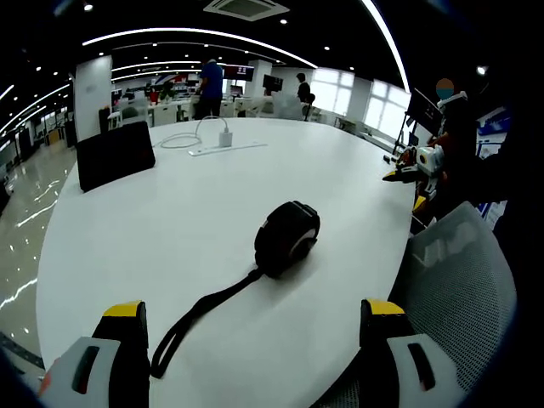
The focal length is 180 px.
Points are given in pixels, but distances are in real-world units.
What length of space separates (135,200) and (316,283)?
362 millimetres

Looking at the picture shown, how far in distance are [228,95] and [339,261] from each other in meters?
4.005

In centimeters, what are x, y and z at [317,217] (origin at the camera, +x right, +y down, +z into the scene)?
(6.7, 0.2, 21.0)

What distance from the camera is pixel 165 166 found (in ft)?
1.403

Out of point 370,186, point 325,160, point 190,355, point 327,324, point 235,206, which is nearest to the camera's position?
point 190,355

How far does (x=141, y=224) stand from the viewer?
25.8 centimetres

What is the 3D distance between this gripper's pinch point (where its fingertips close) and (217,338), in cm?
9.5

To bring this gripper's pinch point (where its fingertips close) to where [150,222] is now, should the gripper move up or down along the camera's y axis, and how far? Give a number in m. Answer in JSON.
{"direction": "up", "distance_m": 0.046}

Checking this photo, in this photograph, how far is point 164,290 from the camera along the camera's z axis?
184 millimetres

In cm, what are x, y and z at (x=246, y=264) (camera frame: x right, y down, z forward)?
(-2.1, 6.7, 23.6)

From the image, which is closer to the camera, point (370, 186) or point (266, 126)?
point (370, 186)

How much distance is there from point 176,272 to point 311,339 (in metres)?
0.185

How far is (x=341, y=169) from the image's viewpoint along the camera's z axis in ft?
1.933

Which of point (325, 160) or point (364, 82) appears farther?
point (364, 82)

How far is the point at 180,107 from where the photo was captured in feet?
8.946

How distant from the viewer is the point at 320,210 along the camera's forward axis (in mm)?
362

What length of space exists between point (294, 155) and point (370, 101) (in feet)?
18.335

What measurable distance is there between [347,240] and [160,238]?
1.035ft

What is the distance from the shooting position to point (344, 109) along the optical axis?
459.7cm

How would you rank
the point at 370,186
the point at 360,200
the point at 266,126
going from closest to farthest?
the point at 360,200 < the point at 370,186 < the point at 266,126

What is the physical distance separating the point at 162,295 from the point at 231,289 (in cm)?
8.6

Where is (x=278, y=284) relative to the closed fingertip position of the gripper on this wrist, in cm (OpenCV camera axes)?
(1.8, 3.0, 10.4)

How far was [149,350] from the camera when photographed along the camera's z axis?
0.121 metres

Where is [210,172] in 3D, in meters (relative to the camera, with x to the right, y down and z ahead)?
(-0.127, -0.106, 0.426)

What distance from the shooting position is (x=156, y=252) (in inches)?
8.80

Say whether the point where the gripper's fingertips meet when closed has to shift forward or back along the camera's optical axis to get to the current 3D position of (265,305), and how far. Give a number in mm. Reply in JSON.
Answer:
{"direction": "forward", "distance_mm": 78}

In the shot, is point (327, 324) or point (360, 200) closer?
point (327, 324)
